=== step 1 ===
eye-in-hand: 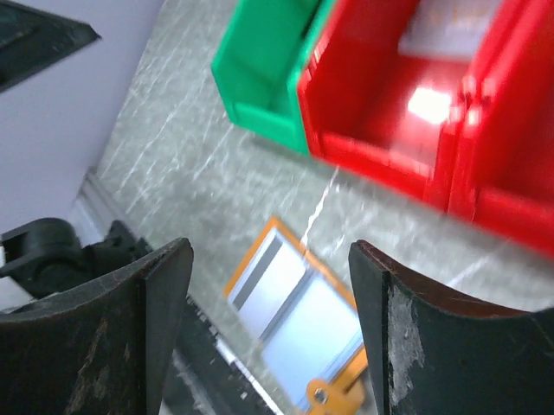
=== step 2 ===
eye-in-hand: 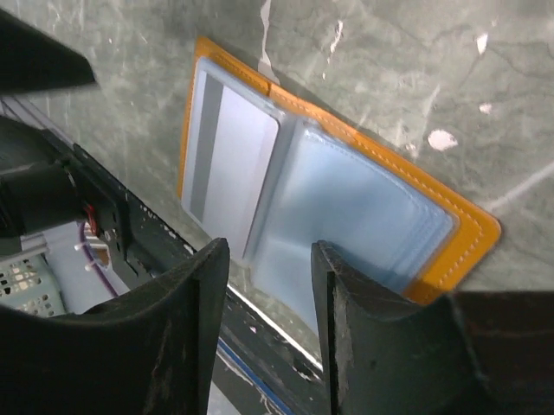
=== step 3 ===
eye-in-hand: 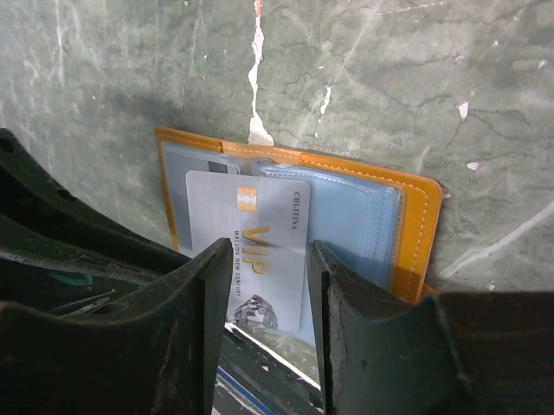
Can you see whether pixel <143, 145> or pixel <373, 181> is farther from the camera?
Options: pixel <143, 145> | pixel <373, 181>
pixel <143, 145>
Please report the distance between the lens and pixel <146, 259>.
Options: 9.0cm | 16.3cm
16.3cm
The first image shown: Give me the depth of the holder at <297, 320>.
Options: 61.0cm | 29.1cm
29.1cm
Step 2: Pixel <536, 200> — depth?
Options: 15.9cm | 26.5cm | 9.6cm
9.6cm
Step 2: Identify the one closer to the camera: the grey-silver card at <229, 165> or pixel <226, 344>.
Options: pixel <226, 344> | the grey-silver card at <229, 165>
the grey-silver card at <229, 165>
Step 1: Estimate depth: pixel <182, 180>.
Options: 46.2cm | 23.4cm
46.2cm
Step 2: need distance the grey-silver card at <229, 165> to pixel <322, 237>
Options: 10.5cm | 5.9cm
5.9cm
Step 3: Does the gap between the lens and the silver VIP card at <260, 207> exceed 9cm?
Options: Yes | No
Yes
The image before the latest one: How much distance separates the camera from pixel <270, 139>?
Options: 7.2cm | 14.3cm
14.3cm
